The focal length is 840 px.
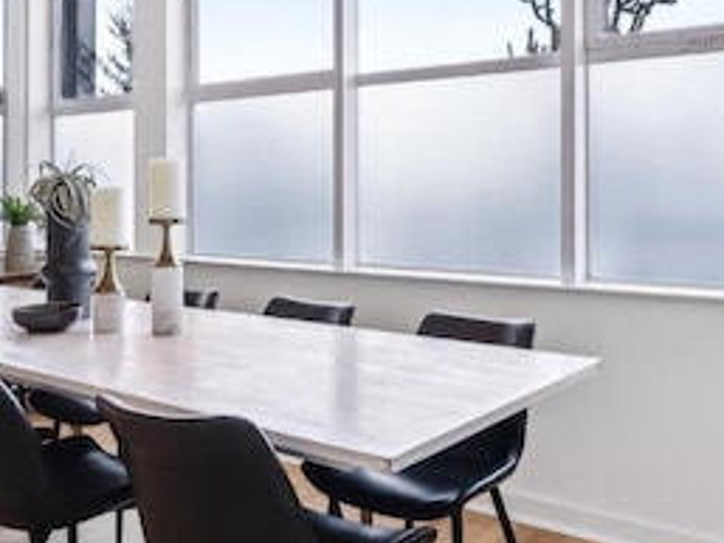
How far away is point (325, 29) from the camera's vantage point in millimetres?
3931

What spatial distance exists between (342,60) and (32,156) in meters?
2.42

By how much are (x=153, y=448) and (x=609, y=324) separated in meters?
1.98

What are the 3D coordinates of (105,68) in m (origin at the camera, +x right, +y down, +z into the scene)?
(-1.56, -1.23, 4.96)

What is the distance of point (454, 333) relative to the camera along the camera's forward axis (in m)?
2.68

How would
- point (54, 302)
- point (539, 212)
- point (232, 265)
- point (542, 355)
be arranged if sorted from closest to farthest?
point (542, 355) < point (54, 302) < point (539, 212) < point (232, 265)

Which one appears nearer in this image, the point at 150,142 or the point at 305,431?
the point at 305,431

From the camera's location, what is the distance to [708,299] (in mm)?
2804

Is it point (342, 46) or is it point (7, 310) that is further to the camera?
point (342, 46)

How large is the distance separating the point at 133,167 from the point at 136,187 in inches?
4.8

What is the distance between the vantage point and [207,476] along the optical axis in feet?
4.67

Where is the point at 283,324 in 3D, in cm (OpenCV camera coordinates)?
(-26, 17, 269)

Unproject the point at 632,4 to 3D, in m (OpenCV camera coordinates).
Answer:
(0.96, -0.97, 3.04)

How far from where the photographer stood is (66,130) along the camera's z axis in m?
5.17

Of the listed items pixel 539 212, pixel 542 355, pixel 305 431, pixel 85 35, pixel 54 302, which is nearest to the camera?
pixel 305 431

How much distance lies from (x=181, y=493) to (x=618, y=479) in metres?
1.98

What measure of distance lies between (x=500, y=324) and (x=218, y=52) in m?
2.50

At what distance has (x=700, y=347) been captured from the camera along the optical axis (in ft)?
9.27

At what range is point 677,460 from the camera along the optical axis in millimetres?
2885

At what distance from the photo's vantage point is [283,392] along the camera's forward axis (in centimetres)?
180

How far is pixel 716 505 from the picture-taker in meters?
2.82

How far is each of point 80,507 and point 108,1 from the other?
3847 mm

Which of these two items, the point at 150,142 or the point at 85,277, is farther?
the point at 150,142
